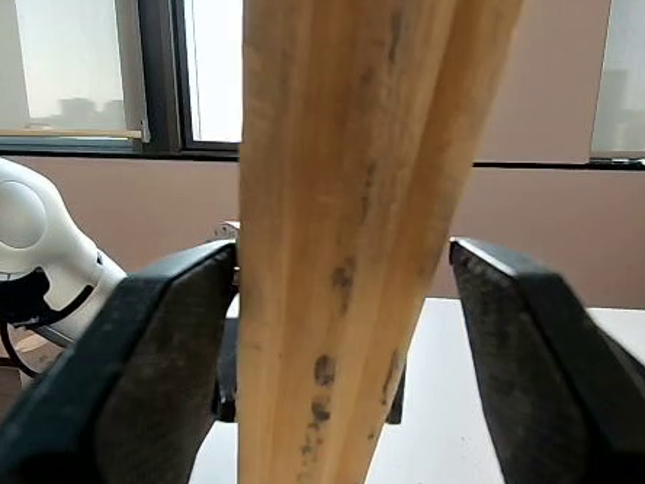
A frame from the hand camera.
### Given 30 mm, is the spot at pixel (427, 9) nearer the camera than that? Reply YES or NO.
NO

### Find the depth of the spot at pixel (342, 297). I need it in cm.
around 9.3 cm

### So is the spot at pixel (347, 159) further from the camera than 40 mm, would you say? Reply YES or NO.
YES

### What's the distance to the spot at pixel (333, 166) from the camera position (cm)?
around 7.9 cm

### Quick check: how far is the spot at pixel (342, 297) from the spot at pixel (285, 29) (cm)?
around 5.2 cm

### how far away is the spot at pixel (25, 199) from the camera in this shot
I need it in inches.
around 11.2 in

